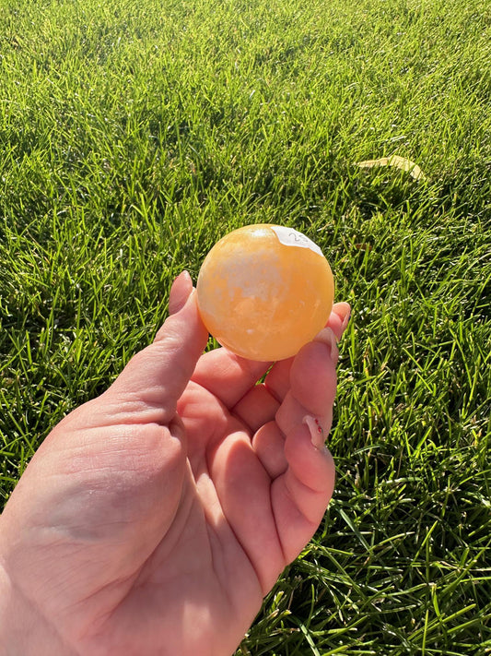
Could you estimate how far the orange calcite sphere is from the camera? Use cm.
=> 30.9 centimeters
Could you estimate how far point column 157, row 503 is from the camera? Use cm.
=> 30.1 centimeters
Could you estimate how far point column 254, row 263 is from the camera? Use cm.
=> 31.2 centimeters
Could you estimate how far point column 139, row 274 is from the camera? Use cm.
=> 44.7 centimeters
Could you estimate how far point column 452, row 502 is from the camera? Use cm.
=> 36.4 centimeters
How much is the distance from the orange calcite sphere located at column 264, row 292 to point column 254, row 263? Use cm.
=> 1.2 centimeters
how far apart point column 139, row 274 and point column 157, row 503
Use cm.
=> 17.2 centimeters
